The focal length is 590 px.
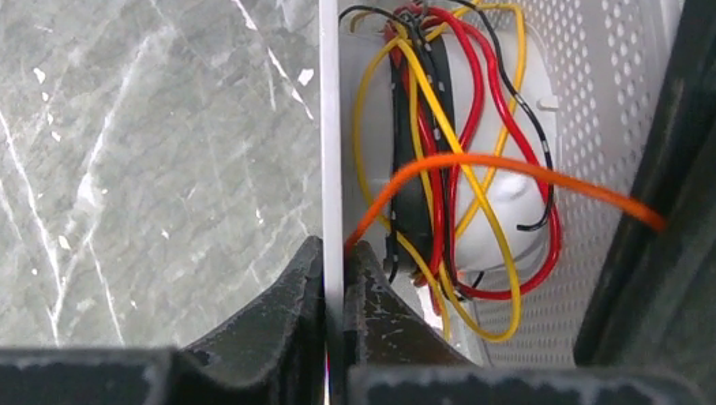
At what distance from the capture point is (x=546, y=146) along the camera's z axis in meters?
0.163

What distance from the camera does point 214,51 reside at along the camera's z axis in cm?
29.1

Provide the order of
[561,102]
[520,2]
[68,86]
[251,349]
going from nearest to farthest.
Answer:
[251,349], [561,102], [520,2], [68,86]

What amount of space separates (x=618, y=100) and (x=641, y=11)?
20 mm

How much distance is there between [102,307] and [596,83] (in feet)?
0.835

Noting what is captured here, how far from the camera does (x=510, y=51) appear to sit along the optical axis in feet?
0.587

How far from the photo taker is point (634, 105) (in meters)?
0.126

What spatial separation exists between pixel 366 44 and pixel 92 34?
18.0 centimetres

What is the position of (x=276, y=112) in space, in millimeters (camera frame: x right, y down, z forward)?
(-41, -45, 296)

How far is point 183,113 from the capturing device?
0.292 meters

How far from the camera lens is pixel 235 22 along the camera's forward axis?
291mm

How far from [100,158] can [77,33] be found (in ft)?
0.204

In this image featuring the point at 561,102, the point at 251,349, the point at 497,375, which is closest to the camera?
the point at 497,375

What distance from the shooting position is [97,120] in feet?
0.947

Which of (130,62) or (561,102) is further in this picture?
(130,62)

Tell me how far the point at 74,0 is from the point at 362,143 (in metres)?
0.200

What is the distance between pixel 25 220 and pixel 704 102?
0.980 feet

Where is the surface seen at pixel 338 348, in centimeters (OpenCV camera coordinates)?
(-0.3, 2.5, 10.1)

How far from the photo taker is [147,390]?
0.034 m

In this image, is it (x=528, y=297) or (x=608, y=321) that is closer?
(x=608, y=321)

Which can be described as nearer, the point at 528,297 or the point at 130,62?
the point at 528,297

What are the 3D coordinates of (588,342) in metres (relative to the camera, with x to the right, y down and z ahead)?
(0.037, 0.022, 0.094)

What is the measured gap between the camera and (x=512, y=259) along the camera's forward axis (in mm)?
169
